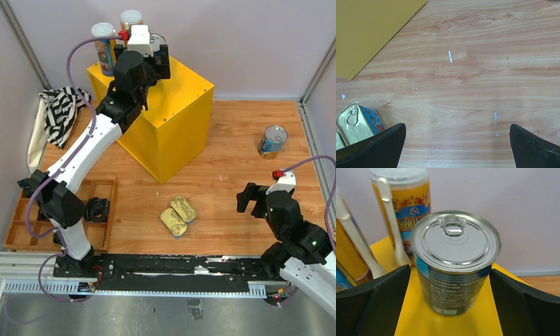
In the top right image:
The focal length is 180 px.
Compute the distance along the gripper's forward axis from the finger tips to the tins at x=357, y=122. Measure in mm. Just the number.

90

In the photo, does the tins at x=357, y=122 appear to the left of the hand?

yes

